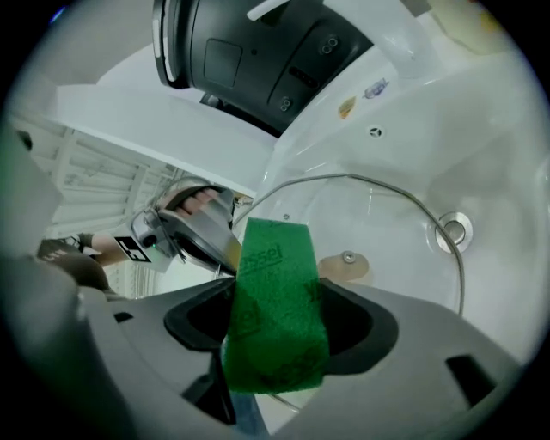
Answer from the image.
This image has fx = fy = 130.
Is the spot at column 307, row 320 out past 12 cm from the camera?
No

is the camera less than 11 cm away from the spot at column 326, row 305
Yes

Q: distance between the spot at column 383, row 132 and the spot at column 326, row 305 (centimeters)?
Approximately 21 cm

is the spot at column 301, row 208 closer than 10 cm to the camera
No

